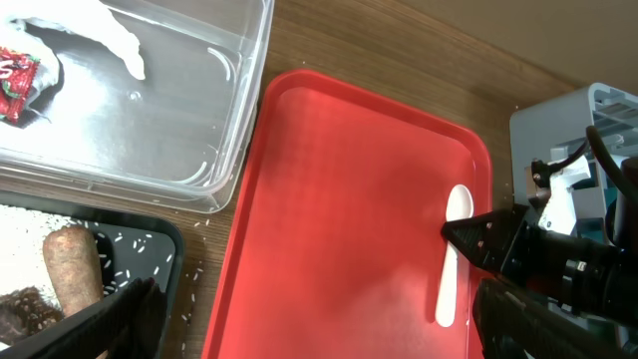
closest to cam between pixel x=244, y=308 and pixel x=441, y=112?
pixel x=244, y=308
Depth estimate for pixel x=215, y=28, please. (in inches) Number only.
13.2
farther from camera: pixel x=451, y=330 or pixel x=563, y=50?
pixel x=563, y=50
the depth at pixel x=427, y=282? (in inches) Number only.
14.3
